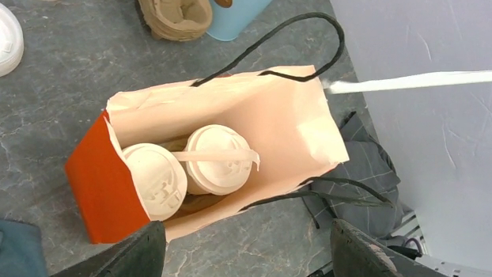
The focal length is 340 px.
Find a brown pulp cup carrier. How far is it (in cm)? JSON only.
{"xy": [176, 9], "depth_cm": 56.2}
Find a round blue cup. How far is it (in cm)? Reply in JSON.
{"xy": [232, 18], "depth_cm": 58.9}
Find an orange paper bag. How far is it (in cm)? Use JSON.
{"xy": [271, 107], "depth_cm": 40.7}
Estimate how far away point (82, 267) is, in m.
0.094
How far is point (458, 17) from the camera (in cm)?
71.0
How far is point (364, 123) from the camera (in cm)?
86.3
